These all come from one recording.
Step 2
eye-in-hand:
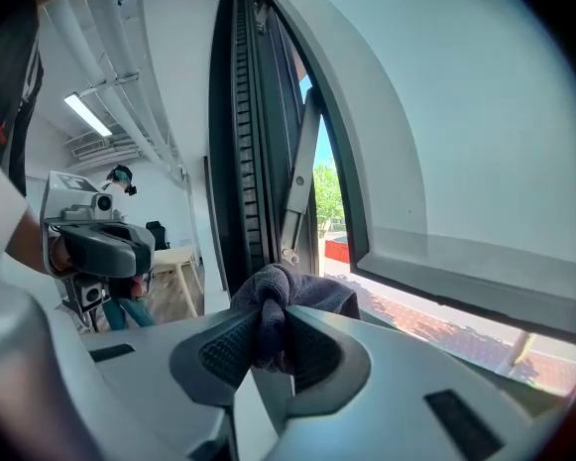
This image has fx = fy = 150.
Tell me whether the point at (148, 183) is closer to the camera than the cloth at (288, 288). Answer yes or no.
No.

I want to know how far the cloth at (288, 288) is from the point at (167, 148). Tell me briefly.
Straight line: 313.8 cm.

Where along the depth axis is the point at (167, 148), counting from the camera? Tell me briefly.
About 194.4 cm from the camera.

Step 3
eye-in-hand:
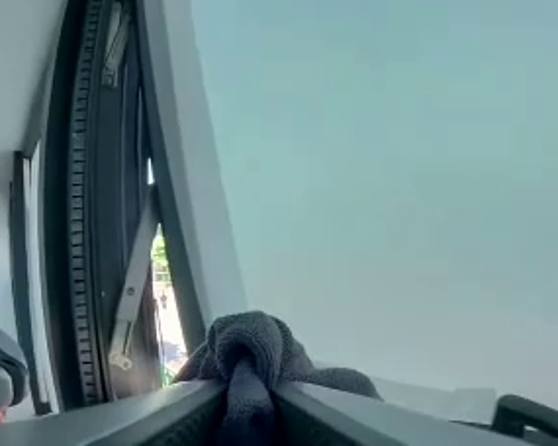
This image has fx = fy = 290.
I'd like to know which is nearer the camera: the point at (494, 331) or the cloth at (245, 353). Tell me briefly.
It looks like the cloth at (245, 353) is nearer.

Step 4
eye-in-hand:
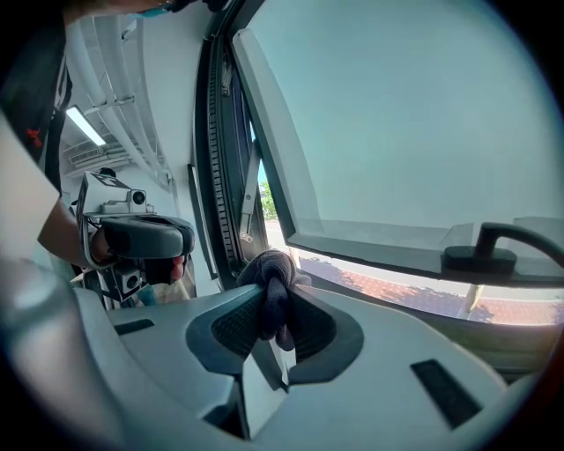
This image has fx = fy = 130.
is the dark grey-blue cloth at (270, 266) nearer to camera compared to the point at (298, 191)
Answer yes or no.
Yes.

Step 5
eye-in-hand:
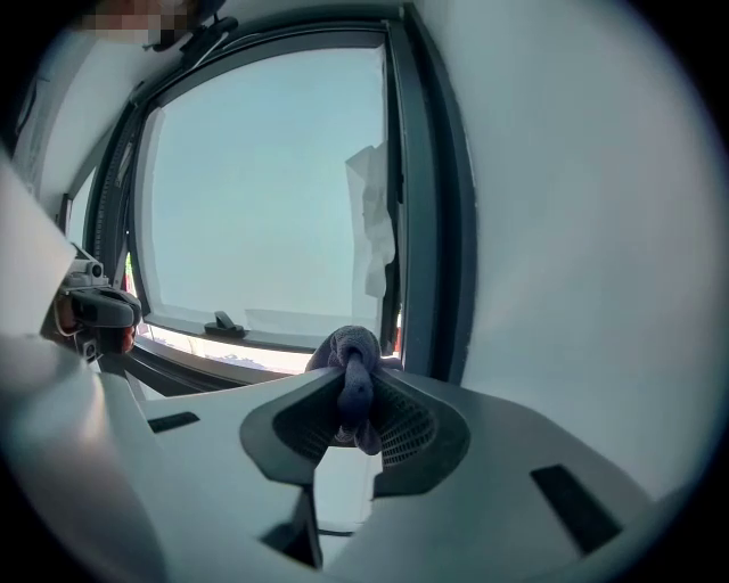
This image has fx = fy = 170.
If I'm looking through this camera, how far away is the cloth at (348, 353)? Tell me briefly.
Depth: 10.1 cm.

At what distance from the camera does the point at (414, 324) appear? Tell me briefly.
About 17.5 cm.

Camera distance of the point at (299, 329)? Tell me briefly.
Close to 38.5 cm.

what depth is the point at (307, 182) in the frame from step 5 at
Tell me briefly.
It's 31.1 cm away.

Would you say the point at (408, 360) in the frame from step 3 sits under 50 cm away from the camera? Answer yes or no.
Yes.

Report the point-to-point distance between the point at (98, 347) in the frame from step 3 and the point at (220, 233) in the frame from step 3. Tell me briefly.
21.9 cm

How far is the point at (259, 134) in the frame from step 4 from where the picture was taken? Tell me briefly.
It's about 29.7 cm away.

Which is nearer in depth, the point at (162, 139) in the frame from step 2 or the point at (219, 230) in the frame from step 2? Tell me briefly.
It's the point at (219, 230) in the frame from step 2.

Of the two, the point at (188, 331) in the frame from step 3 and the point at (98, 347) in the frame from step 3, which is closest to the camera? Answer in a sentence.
The point at (98, 347) in the frame from step 3 is closer to the camera.

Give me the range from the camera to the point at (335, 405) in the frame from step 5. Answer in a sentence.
The point at (335, 405) in the frame from step 5 sits about 8.5 cm away.

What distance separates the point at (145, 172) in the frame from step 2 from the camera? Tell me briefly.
I'd estimate 246.5 cm.

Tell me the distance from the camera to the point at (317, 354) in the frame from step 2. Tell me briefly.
6.9 cm or so.

